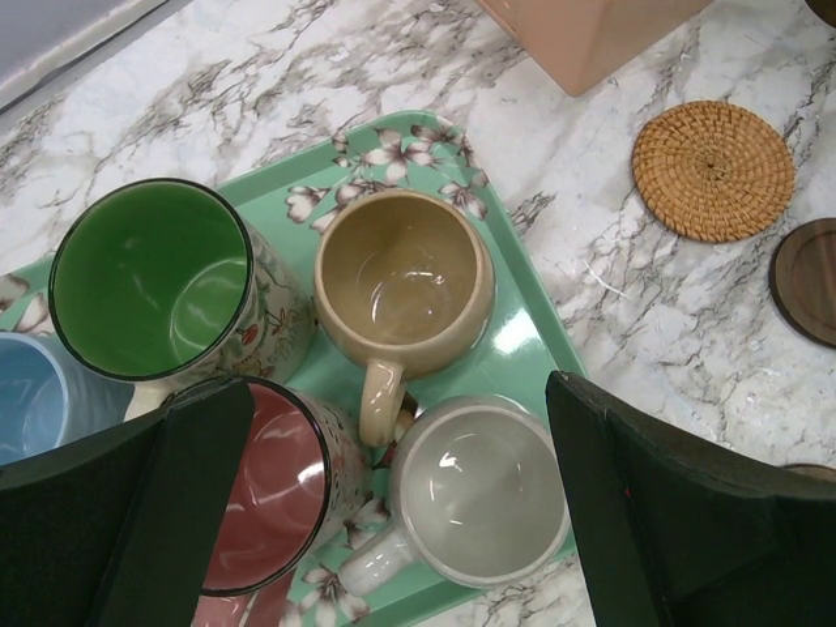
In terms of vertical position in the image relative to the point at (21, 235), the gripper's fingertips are further down.
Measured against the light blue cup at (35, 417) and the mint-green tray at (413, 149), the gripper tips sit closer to the mint-green tray.
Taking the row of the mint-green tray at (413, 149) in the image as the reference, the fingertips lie below it.
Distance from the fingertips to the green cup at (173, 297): 237 mm.
